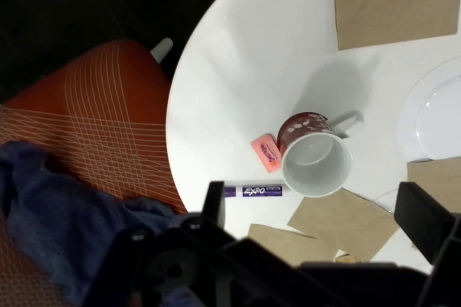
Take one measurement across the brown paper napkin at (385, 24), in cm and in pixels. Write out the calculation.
True size: about 16.2 cm
Edges: (336, 24), (457, 24)
Apparent size = 457 - 336 = 121 px
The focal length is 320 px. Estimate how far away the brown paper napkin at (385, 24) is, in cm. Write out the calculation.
Distance from the camera = focal length * true size / apparent size = 320 * 16.2 / 121 = 42.8 cm
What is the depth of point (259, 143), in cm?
49.0
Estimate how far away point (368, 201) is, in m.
0.540
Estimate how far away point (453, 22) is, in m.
0.424
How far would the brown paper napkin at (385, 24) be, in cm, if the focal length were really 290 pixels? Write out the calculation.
Distance from the camera = focal length * true size / apparent size = 290 * 16.2 / 121 = 38.8 cm
